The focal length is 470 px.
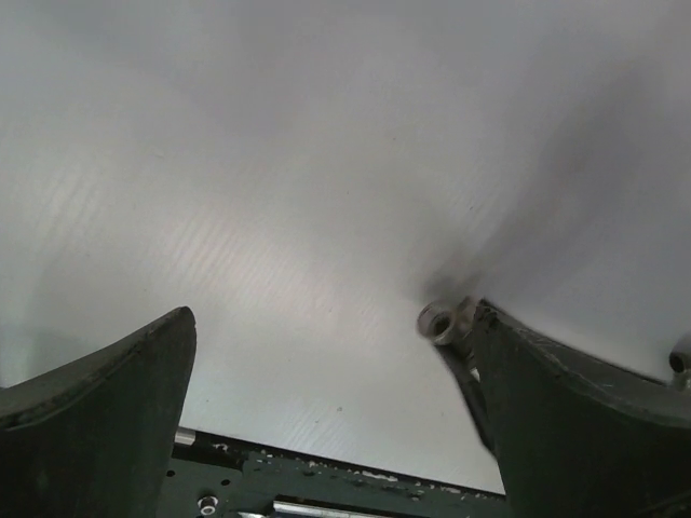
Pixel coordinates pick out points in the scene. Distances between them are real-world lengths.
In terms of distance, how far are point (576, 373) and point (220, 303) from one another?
0.676 ft

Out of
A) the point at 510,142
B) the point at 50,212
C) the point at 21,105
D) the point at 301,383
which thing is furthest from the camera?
the point at 301,383

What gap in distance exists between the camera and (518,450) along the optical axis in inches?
4.38

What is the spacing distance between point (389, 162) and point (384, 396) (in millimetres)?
177

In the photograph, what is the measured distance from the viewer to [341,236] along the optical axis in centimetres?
26.4

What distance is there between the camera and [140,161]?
21.3 cm

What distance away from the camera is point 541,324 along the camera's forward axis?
0.352 metres

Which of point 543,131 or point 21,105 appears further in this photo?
point 543,131

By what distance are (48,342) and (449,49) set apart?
0.257 m

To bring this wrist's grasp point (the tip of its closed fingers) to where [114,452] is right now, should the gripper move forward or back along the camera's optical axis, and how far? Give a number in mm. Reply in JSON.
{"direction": "back", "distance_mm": 56}

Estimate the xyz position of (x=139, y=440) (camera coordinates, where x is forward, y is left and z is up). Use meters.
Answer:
(0.106, 0.048, -0.042)

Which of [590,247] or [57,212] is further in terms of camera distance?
[590,247]

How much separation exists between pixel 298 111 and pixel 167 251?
98mm

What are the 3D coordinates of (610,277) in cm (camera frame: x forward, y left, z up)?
(34.9, -19.9, -1.4)

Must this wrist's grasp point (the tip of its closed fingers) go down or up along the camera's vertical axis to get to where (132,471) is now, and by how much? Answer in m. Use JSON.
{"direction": "down", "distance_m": 0.029}

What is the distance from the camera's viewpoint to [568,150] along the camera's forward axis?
0.921ft

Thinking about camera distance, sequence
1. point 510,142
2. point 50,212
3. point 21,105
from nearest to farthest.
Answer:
point 21,105, point 50,212, point 510,142

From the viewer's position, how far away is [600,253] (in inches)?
13.10

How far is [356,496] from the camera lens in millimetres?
388

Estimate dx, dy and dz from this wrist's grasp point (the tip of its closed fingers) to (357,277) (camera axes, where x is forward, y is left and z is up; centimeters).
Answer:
(13.2, -1.1, 0.7)

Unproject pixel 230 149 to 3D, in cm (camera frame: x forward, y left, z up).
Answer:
(22.2, 5.5, 5.3)

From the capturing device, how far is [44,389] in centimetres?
8.3

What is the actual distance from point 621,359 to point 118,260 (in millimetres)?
406

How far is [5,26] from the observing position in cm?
17.5

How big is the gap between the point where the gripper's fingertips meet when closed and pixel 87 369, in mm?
74

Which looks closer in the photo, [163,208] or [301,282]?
[163,208]
